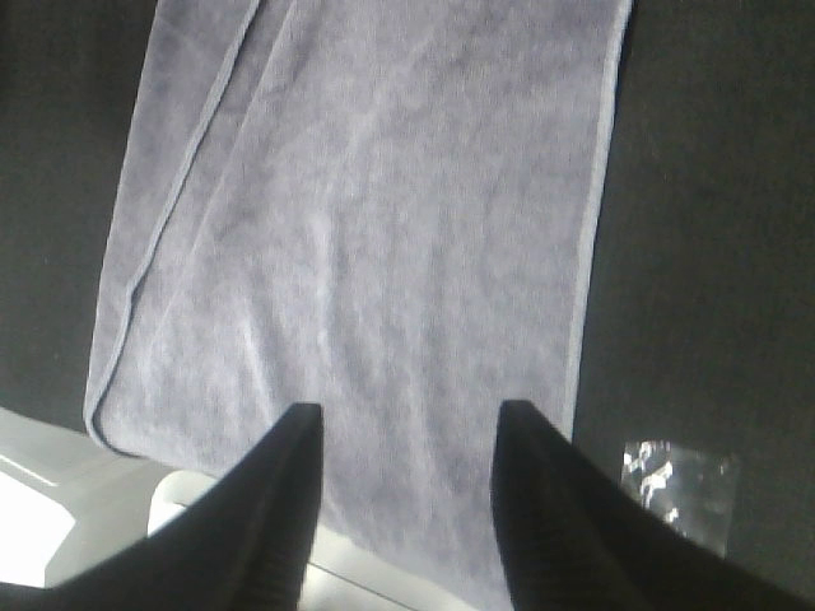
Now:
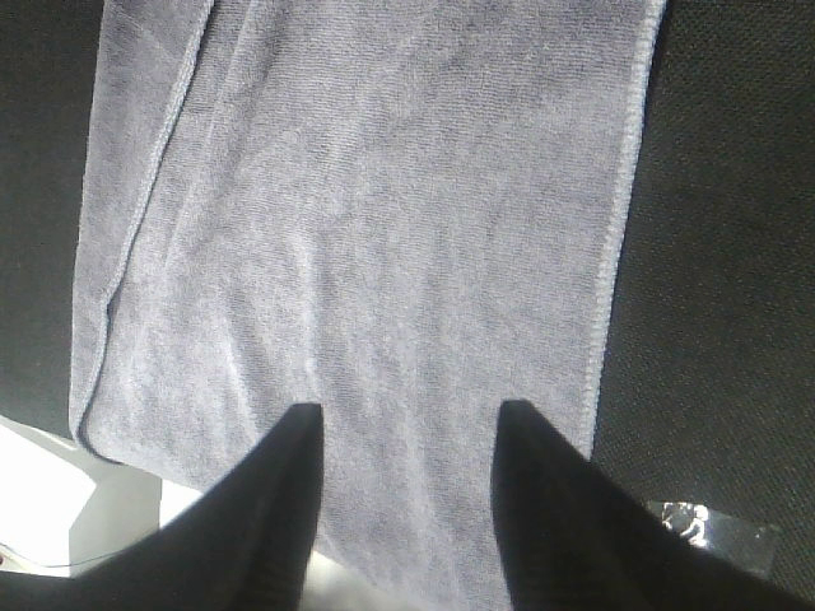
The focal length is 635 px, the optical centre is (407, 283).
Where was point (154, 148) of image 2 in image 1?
[189, 144]
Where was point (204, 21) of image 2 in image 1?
[243, 33]
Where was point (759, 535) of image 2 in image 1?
[723, 469]
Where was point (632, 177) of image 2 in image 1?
[606, 154]
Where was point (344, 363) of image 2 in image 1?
[354, 334]
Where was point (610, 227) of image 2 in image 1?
[589, 197]
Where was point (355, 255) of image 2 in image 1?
[368, 233]
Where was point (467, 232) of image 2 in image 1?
[468, 207]
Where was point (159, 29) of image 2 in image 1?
[201, 41]
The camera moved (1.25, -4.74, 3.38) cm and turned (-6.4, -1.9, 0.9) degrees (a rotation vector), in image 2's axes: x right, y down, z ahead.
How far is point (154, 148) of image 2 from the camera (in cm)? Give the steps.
In image 1: (189, 144)
Lens distortion: small
Corrected for the turn = (189, 144) rotated by (6.4, 1.9, -0.9) degrees = (203, 73)
Parallax in y = 73 - 148 = -75 px
Pixels from centre = 73 - 283 = -210 px
Depth = (focal length · move down - pixels from centre · move ahead) / parallax = (635 · (-4.74) - (-210) · 3.38) / (-75) = (-3009.9 - (-709.8)) / (-75) = -2300.1 / (-75) = 30.7 cm
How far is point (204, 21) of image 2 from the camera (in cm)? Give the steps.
In image 1: (243, 33)
Lens distortion: small
Corrected for the turn = (243, 33) rotated by (6.4, 1.9, -0.9) degrees = (253, -48)
Parallax in y = -48 - 21 = -69 px
Pixels from centre = -48 - 283 = -331 px
Depth = (focal length · move down - pixels from centre · move ahead) / parallax = (635 · (-4.74) - (-331) · 3.38) / (-69) = (-3009.9 - (-1118.78)) / (-69) = -1891.12 / (-69) = 27.4 cm
